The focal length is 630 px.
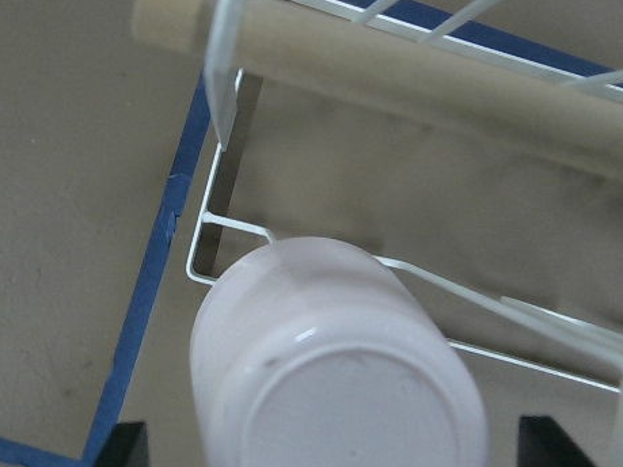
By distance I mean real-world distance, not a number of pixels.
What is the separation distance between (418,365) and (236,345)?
38mm

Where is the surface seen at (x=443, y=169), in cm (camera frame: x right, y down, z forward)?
(5.9, -2.9, 28.6)

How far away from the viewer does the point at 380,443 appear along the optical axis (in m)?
0.126

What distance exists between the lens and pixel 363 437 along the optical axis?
0.412 feet

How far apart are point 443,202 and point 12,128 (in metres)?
0.192

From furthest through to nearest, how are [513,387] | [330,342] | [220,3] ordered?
[513,387] > [330,342] > [220,3]

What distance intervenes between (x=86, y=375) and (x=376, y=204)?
0.484ft

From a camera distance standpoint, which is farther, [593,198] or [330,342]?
[593,198]

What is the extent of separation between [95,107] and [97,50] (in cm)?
2.5

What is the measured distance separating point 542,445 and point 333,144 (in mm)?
171

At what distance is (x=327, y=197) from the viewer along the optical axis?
28.0cm

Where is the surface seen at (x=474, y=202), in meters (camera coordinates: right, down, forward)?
(0.073, -0.014, 0.288)

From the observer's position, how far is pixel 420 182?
11.22 inches

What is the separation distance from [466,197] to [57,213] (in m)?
0.181

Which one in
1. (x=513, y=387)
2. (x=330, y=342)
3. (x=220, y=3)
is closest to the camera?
(x=220, y=3)

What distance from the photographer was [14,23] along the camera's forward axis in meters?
0.263

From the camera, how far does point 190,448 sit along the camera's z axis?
279 mm

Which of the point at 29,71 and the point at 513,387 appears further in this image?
the point at 513,387

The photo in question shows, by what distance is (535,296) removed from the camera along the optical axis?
29.3cm

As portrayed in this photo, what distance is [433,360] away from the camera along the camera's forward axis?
126mm

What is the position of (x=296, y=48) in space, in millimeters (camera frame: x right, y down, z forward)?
(-2, -31, 104)

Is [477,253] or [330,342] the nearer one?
[330,342]

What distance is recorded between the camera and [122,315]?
273mm
